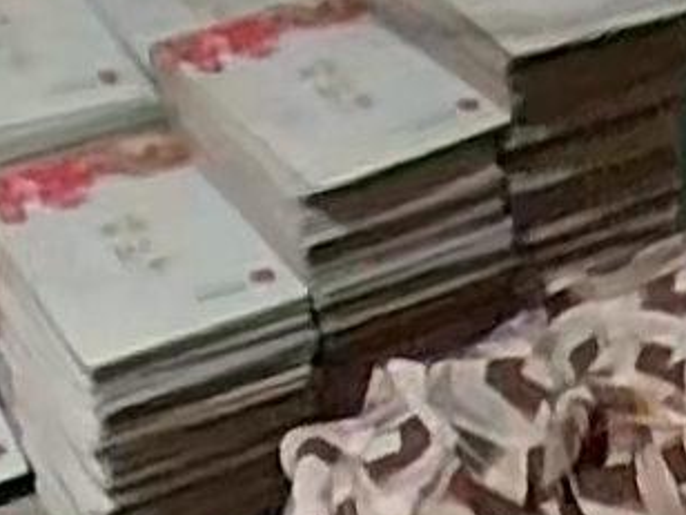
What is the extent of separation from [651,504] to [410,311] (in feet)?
0.920

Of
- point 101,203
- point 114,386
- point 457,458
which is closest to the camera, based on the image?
point 457,458

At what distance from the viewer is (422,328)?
2.102 ft

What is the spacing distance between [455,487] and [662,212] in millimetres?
322

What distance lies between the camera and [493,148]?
0.615 meters

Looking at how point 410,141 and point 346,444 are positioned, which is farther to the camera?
point 410,141

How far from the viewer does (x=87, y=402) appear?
1.907 feet

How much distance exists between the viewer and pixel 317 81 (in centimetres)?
63.6

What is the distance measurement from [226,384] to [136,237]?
75 millimetres

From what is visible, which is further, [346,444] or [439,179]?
[439,179]

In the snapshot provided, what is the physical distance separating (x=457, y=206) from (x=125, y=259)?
5.13 inches

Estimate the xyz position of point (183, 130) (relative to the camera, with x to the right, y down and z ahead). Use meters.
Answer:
(-0.066, -0.053, 0.683)

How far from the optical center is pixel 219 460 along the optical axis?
2.037 ft

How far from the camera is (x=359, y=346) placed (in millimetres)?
627

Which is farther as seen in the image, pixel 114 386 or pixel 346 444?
pixel 114 386

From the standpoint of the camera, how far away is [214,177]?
624mm

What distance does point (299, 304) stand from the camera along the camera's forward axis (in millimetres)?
604

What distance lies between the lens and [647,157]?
25.48 inches

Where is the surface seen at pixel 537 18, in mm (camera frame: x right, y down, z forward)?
(75, -92, 611)

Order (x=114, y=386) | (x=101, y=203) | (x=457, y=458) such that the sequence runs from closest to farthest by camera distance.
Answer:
(x=457, y=458) → (x=114, y=386) → (x=101, y=203)

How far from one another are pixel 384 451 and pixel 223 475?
239 mm

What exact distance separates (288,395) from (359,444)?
0.220m

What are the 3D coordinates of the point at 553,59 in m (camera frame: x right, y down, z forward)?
(0.080, -0.076, 0.604)
